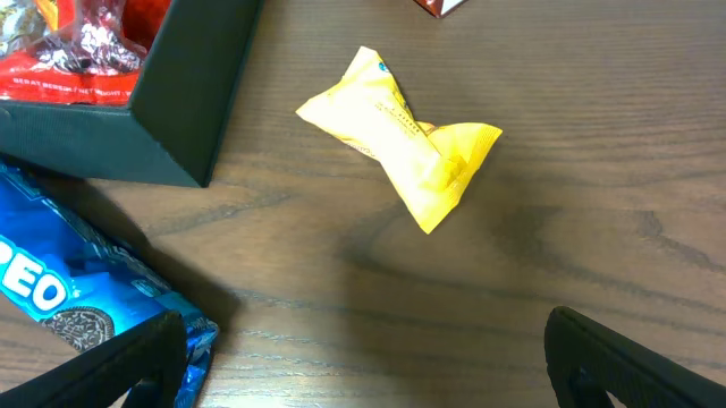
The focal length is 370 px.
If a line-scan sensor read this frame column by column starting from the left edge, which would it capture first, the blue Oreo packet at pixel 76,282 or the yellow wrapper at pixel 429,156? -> The blue Oreo packet.
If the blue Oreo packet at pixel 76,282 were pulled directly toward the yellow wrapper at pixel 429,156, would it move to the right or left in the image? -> Right.
